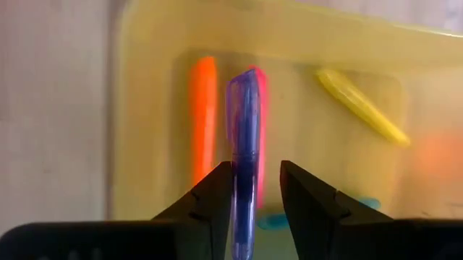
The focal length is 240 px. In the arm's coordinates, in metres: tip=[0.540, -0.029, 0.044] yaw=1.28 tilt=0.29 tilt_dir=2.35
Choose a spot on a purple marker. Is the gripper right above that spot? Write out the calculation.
Purple marker: at (244, 123)
Spot straight below the gripper: (254, 170)
Offset right in the picture: about -0.004 m
Offset up in the picture: about 0.022 m
Picture right, in the arm's axes = (cos(yaw), sin(yaw)) = (cos(1.28), sin(1.28)) = (0.287, 0.958)
Picture up, in the arm's axes = (-sin(yaw), cos(yaw)) = (-0.958, 0.287)
Move = offset right * picture right + offset up * picture up = -0.004 * (0.287, 0.958) + 0.022 * (-0.958, 0.287) = (-0.022, 0.002) m
Target = tip + move = (0.540, -0.029) + (-0.022, 0.002) = (0.518, -0.027) m
Length of the move = sqrt((-0.022)^2 + 0.002^2) = 0.022 m
Lined up (within 0.02 m)? 0.022 >= 0.02, so no
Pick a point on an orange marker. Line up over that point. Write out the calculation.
Orange marker: at (204, 108)
Spot straight below the gripper: (254, 170)
Offset right in the picture: about -0.022 m
Offset up in the picture: about 0.029 m
Picture right, in the arm's axes = (cos(yaw), sin(yaw)) = (cos(1.28), sin(1.28)) = (0.287, 0.958)
Picture up, in the arm's axes = (-sin(yaw), cos(yaw)) = (-0.958, 0.287)
Move = offset right * picture right + offset up * picture up = -0.022 * (0.287, 0.958) + 0.029 * (-0.958, 0.287) = (-0.034, -0.013) m
Target = tip + move = (0.540, -0.029) + (-0.034, -0.013) = (0.506, -0.042) m
Length of the move = sqrt((-0.034)^2 + (-0.013)^2) = 0.036 m
Already lined up (within 0.02 m)? 0.036 >= 0.02, so no
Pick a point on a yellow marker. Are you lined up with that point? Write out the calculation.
Yellow marker: at (362, 108)
Spot straight below the gripper: (254, 170)
Offset right in the picture: about 0.082 m
Offset up in the picture: about 0.029 m
Picture right, in the arm's axes = (cos(yaw), sin(yaw)) = (cos(1.28), sin(1.28)) = (0.287, 0.958)
Picture up, in the arm's axes = (-sin(yaw), cos(yaw)) = (-0.958, 0.287)
Move = offset right * picture right + offset up * picture up = 0.082 * (0.287, 0.958) + 0.029 * (-0.958, 0.287) = (-0.004, 0.087) m
Target = tip + move = (0.540, -0.029) + (-0.004, 0.087) = (0.536, 0.058) m
Length of the move = sqrt((-0.004)^2 + 0.087^2) = 0.087 m
Lined up (within 0.02 m)? 0.087 >= 0.02, so no
